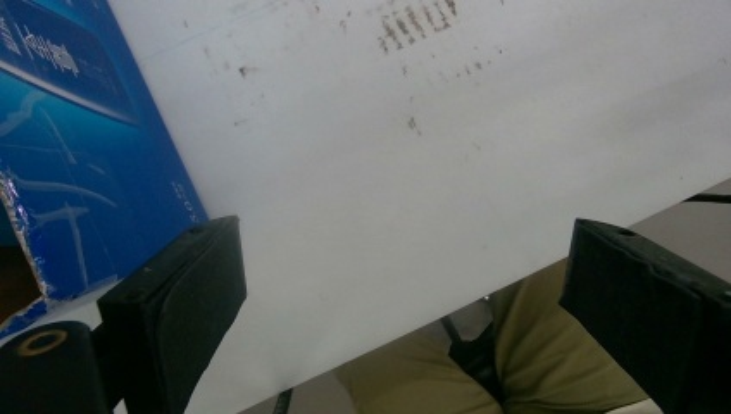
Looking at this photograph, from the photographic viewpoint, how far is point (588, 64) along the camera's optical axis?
32.3 centimetres

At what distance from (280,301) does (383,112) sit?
181mm

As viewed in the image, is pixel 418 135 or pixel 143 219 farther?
pixel 418 135

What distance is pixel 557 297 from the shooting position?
1.586ft

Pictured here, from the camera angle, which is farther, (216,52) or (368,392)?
(368,392)

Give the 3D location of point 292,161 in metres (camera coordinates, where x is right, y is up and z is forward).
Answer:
(-0.061, 0.038, 0.310)

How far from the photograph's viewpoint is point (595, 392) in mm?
455

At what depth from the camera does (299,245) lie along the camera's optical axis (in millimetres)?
315

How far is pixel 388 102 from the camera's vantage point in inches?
12.34

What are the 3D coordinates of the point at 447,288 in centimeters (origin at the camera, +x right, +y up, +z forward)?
(7.1, -7.1, 32.6)

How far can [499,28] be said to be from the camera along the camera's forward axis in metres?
0.316

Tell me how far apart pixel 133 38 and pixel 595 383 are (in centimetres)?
60.5

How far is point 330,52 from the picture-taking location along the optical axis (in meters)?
0.308

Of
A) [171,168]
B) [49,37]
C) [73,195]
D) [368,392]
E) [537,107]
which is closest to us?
[73,195]

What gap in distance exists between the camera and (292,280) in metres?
0.316

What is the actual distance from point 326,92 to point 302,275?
15.4 cm

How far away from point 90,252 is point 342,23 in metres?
0.246
